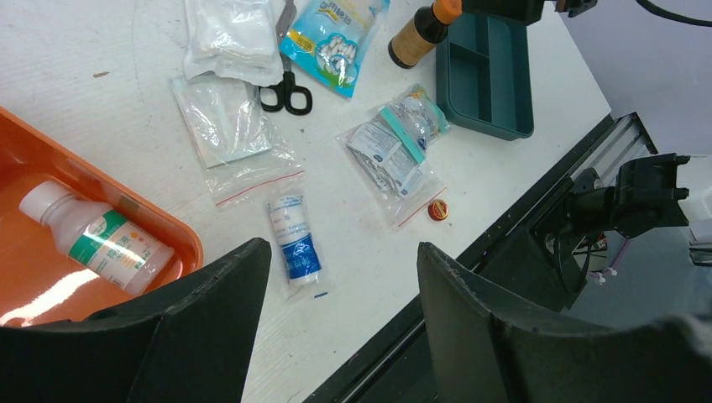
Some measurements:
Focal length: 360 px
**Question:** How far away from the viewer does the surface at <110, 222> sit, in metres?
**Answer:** about 0.259 metres

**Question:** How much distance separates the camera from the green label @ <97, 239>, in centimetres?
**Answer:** about 25.1 centimetres

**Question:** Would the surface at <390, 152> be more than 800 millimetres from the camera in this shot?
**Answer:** no

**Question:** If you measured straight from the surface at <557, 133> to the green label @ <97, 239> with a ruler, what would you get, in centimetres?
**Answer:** about 62.2 centimetres

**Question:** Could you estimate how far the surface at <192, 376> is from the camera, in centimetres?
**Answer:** about 8.3 centimetres

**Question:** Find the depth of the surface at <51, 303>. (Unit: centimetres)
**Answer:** about 27.0 centimetres

